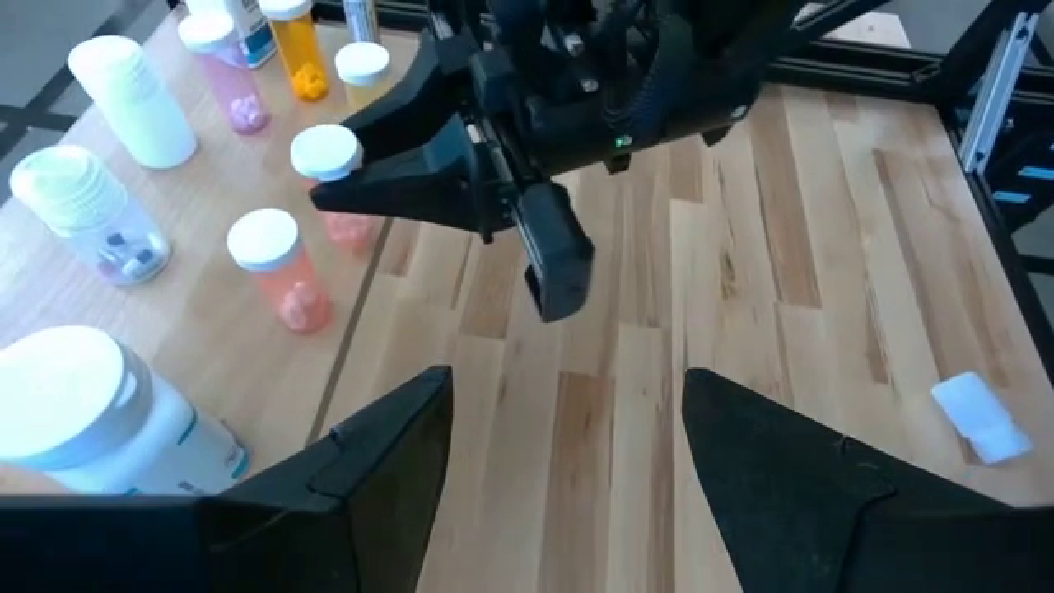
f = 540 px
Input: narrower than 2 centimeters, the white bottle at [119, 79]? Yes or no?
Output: No.
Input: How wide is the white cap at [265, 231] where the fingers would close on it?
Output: 3 centimeters.
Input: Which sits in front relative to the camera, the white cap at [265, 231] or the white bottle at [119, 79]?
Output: The white cap.
